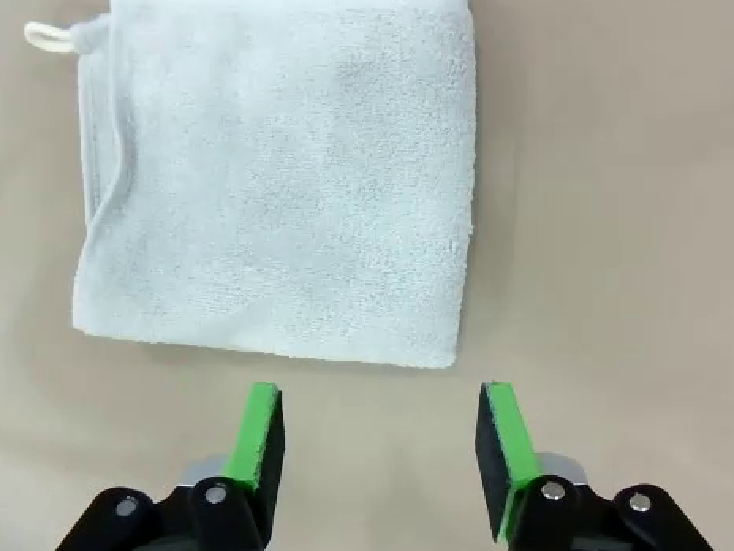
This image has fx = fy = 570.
Q: Depth of pixel (98,440) from the viewer?
[a] 765 millimetres
[b] 331 millimetres
[c] 503 millimetres
[d] 1163 millimetres
A: [b]
Q: Pixel (393,474) — depth?
[a] 32 millimetres
[b] 299 millimetres
[c] 142 millimetres
[d] 67 millimetres
A: [b]
Q: From the camera's viewpoint, is pixel (105,545) closer in than pixel (684,209)?
[a] Yes
[b] No
A: [a]
Q: Depth-wise, pixel (601,434) or pixel (307,516): which comes first?
[a] pixel (601,434)
[b] pixel (307,516)
A: [a]
Q: Pixel (658,355) closer than 600 millimetres to the lens?
[a] No
[b] Yes
A: [b]
